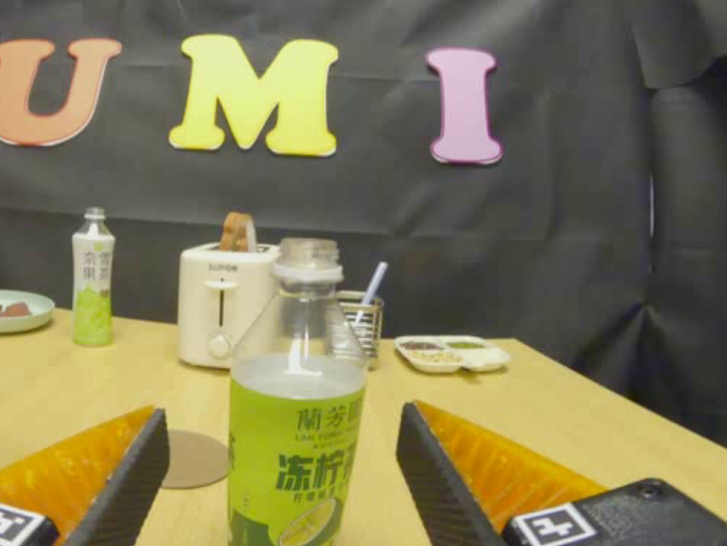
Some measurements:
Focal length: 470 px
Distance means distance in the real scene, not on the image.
Straight-line distance, point (x=176, y=220) to point (x=359, y=145): 37.5 centimetres.
The photo places point (x=655, y=279) at a depth of 84.7 centimetres.
The straight-line distance between point (x=577, y=152) and point (x=655, y=279) is 35.0 centimetres.
As the crow flies, point (x=610, y=163) to point (x=600, y=280) is 27.4 centimetres.
The camera sees point (x=312, y=540) at a depth of 17.7 centimetres.
The depth of point (x=577, y=152) is 85.2 centimetres.
From the viewpoint of this photo, point (x=600, y=280) is 86.8 centimetres away.
The z-distance from the camera to point (x=610, y=163) is 85.0 centimetres.
